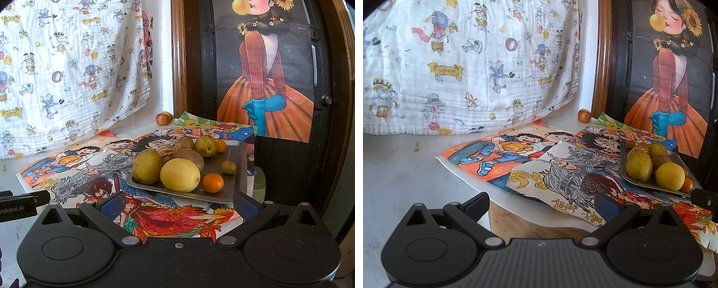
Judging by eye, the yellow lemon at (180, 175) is 9 inches from the camera.
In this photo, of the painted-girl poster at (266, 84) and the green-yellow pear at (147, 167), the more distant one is the painted-girl poster.
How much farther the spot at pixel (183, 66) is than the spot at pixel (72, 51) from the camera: 16 inches.
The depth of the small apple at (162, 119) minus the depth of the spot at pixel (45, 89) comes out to 17 inches.
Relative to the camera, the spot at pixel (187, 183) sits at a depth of 9 inches.
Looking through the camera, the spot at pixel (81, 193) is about 9 inches away.
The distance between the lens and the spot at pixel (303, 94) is 27 inches.
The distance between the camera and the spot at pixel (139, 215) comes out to 8 inches.
